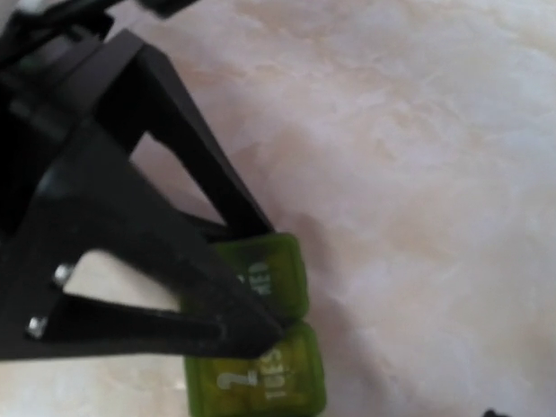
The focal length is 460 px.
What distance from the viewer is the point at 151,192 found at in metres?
0.10

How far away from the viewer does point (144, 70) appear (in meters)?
0.13

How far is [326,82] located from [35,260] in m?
0.15

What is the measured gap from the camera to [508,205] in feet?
0.56

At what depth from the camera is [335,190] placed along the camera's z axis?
181mm

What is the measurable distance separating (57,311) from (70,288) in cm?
6.8

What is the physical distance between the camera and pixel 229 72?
0.21 meters

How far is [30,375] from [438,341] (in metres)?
0.15

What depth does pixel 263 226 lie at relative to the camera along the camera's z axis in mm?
156

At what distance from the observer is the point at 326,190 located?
18.2 centimetres

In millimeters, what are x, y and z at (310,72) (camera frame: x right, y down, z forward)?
(15, -63, 209)

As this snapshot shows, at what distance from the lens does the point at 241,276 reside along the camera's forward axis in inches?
5.63

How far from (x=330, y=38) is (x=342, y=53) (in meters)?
0.01

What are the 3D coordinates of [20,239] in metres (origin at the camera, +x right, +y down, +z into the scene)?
(-0.050, 0.006, 0.082)

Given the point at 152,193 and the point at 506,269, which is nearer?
the point at 152,193

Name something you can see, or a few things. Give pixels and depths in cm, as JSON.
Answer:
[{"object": "strip", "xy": [263, 379], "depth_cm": 12.9}]

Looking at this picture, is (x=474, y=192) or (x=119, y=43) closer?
(x=119, y=43)

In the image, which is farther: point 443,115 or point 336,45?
point 336,45
